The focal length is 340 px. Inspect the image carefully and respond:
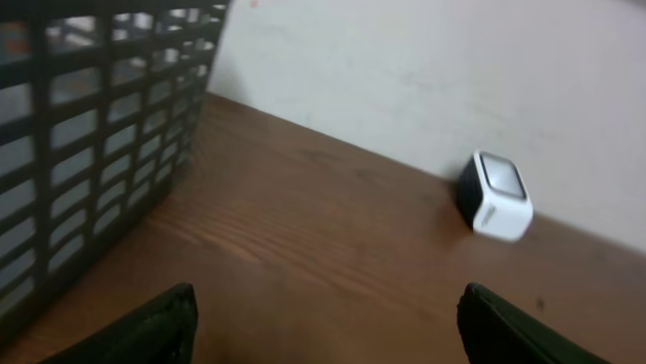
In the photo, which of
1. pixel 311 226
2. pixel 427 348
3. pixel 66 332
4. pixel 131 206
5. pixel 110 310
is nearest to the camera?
pixel 66 332

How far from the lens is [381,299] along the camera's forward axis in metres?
0.332

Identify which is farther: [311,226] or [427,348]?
[311,226]

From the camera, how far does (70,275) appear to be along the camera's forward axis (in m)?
0.229

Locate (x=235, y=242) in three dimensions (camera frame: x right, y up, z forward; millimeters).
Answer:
(-86, -60, 330)

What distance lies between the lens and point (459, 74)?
547mm

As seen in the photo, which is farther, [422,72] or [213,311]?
[422,72]

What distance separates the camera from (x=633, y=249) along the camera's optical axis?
2.168 ft

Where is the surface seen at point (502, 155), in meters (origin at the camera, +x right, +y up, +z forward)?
(0.327, 0.049, 0.603)

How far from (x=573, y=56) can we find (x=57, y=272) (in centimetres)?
68.2

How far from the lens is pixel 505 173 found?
527 millimetres

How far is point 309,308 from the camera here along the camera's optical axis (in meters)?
0.296

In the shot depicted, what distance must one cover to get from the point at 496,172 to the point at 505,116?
0.386 feet

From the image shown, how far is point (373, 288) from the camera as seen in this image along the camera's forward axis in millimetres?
342

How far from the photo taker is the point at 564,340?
2.43 inches

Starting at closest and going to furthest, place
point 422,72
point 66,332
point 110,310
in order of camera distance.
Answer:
1. point 66,332
2. point 110,310
3. point 422,72

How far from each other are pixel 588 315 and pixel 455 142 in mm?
319

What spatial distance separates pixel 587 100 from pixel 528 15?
0.178 meters

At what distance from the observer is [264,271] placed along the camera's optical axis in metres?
0.313

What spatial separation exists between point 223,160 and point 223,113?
141mm

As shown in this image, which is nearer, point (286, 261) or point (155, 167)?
point (155, 167)

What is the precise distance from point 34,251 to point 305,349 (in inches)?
7.44

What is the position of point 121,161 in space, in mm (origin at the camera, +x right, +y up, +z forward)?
(-132, 14, 220)
